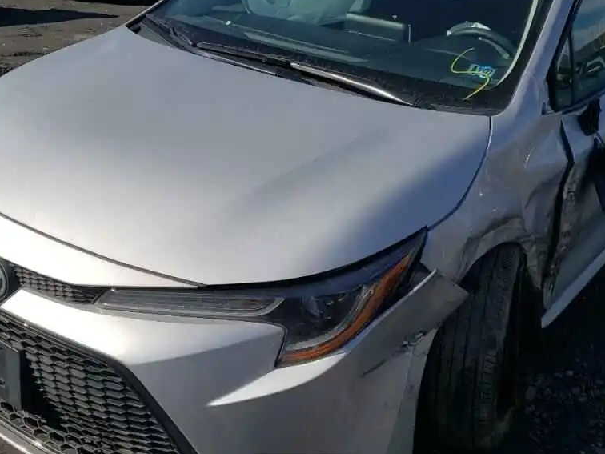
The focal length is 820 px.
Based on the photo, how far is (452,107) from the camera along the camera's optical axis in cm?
254

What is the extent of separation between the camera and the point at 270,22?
10.3 ft

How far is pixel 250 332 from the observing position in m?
1.88

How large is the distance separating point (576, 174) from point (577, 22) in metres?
0.56

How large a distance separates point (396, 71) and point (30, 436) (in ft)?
5.27

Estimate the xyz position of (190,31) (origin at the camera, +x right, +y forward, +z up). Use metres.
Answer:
(-0.43, 3.14, 0.75)

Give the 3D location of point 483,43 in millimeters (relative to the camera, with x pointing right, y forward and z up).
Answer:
(625, 2848, 633)

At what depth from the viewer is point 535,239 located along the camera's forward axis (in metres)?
2.66

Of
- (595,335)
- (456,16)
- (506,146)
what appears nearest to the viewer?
(506,146)

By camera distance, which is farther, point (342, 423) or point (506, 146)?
point (506, 146)

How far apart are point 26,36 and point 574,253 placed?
25.3ft

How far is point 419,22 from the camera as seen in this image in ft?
9.97

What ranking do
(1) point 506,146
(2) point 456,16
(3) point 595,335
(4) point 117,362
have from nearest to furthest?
(4) point 117,362
(1) point 506,146
(2) point 456,16
(3) point 595,335

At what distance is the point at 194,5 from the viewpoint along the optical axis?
3.38 meters

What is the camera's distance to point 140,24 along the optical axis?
333cm

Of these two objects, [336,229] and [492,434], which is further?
[492,434]

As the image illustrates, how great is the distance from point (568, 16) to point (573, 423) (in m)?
1.43

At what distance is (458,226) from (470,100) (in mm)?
559

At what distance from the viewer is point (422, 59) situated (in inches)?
112

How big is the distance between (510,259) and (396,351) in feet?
2.09

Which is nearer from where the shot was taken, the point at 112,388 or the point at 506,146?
the point at 112,388

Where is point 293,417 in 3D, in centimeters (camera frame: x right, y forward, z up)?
(-2, 191, -44)

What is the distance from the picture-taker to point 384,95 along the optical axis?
8.54 ft
